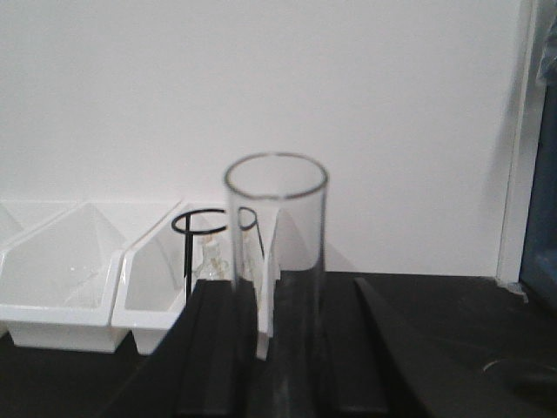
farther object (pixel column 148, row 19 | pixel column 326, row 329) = pixel column 148, row 19
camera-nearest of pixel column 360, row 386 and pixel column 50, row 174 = pixel column 360, row 386
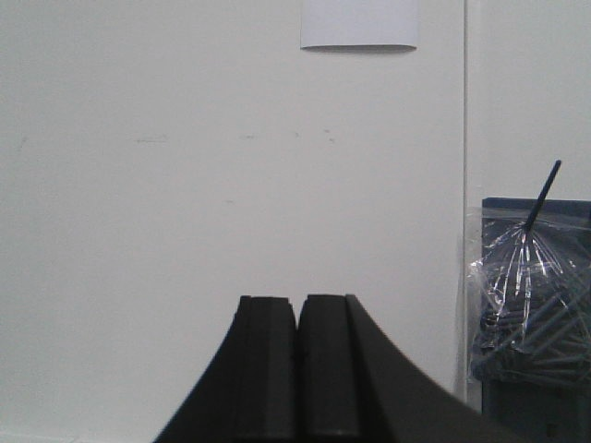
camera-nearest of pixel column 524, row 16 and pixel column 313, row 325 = pixel column 313, row 325
